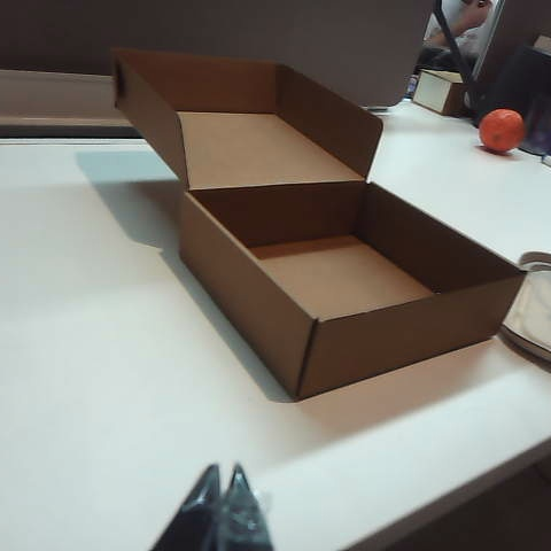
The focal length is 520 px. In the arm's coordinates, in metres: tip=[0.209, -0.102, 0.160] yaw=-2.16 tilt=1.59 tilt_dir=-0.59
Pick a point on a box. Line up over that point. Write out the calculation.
Box: at (347, 277)
Going straight down, the gripper lands: below the image
Offset right in the image ≈ 0.090 m
Offset up in the image ≈ 0.349 m
Image right, in the arm's axes = (cos(yaw), sin(yaw)) = (cos(-2.16), sin(-2.16)) = (-0.556, -0.831)
Image up, in the arm's axes = (-sin(yaw), cos(yaw)) = (0.831, -0.556)
Move = offset right * image right + offset up * image up = 0.090 * (-0.556, -0.831) + 0.349 * (0.831, -0.556) = (0.240, -0.269) m
Target = tip + move = (0.209, -0.102) + (0.240, -0.269) = (0.449, -0.371) m
Distance to move = sqrt(0.240^2 + (-0.269)^2) = 0.361 m
Lined up already (within 0.02 m)? 0.361 >= 0.02, so no
